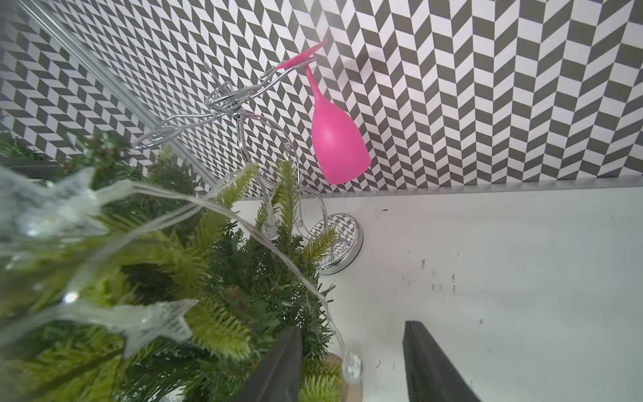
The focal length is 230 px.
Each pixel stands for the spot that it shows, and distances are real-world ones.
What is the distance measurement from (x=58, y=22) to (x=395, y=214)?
0.933 m

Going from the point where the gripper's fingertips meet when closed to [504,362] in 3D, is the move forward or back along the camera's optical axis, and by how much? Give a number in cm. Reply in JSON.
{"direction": "forward", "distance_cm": 17.9}

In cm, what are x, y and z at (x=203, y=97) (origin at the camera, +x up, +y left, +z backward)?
(25.0, 31.1, -56.9)

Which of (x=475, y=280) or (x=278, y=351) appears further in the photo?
(x=475, y=280)

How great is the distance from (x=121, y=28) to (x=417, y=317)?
2.694 feet

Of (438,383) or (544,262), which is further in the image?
(544,262)

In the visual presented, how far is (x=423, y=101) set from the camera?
0.370 metres

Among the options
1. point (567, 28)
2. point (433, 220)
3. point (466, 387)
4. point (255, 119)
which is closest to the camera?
point (466, 387)

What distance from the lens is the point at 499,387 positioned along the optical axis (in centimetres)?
26.3

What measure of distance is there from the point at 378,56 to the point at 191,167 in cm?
74.8

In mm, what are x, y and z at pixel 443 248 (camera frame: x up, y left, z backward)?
(-74, -208, -400)

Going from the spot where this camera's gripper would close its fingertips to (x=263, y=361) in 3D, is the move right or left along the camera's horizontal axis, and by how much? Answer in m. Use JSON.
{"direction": "left", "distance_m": 0.021}

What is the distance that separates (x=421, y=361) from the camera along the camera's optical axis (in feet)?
0.247

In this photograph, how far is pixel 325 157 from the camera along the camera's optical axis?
360mm

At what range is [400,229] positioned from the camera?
463mm

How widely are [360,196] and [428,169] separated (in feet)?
0.575

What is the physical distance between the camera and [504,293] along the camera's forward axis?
0.320 m

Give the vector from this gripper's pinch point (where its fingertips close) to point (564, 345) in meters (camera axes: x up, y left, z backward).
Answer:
(-0.105, -0.280, -0.169)

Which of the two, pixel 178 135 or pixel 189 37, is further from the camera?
pixel 178 135

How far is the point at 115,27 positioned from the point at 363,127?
60.8 cm

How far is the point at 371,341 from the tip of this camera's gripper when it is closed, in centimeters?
29.8

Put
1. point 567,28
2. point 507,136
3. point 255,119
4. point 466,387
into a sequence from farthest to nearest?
point 255,119 → point 507,136 → point 567,28 → point 466,387

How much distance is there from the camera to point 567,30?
0.851ft

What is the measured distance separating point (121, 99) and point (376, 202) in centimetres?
80.9

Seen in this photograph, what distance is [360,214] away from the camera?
0.536 meters

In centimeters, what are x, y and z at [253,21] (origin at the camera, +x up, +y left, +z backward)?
(29.0, 12.5, -38.3)

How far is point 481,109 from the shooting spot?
34.8 centimetres
